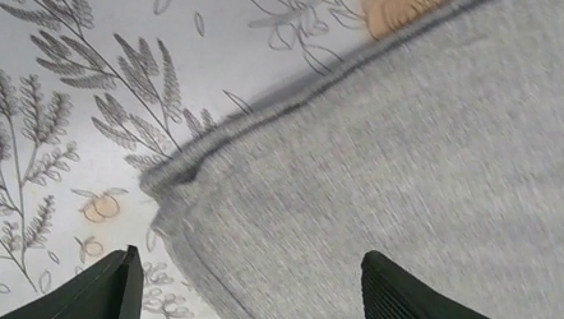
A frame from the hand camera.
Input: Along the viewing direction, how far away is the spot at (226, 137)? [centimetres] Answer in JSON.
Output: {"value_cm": 19.6}
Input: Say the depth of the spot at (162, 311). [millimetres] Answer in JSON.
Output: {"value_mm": 229}
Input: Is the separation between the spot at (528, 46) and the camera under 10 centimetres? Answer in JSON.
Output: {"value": false}
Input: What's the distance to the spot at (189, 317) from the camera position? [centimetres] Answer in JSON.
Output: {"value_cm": 23.4}
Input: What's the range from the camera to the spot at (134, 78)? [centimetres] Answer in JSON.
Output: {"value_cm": 18.0}
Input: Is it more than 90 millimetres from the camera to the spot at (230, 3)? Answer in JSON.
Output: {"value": true}
